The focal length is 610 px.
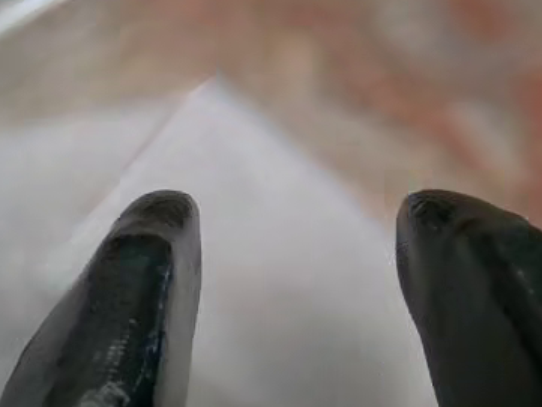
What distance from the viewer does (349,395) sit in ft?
0.325

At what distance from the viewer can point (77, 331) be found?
58 mm

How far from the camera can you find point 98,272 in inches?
2.59

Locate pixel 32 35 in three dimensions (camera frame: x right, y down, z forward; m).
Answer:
(-0.067, -0.047, 0.166)

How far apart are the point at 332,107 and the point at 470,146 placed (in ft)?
0.112

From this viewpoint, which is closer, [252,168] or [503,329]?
[503,329]

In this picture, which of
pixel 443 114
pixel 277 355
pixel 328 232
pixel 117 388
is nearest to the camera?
pixel 117 388

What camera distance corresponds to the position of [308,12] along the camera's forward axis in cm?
18.3

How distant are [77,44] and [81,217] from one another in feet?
0.213

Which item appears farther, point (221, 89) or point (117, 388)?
point (221, 89)

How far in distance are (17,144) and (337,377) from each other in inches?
3.55

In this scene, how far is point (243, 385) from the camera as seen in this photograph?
0.101m

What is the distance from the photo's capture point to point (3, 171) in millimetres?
132

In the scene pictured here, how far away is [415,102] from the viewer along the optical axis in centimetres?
15.9

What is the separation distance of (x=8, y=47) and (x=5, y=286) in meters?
0.079

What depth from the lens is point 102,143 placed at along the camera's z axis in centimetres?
13.9

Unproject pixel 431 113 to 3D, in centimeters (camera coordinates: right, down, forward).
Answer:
(4.0, -2.2, 15.6)

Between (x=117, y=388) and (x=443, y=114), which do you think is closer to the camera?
(x=117, y=388)

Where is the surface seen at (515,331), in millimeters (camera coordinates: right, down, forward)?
(25, 13, 64)

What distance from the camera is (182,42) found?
6.67 inches

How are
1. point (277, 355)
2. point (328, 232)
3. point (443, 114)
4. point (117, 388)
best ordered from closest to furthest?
point (117, 388) < point (277, 355) < point (328, 232) < point (443, 114)

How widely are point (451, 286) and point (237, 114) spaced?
8.4 cm

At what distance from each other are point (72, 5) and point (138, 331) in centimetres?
14.5
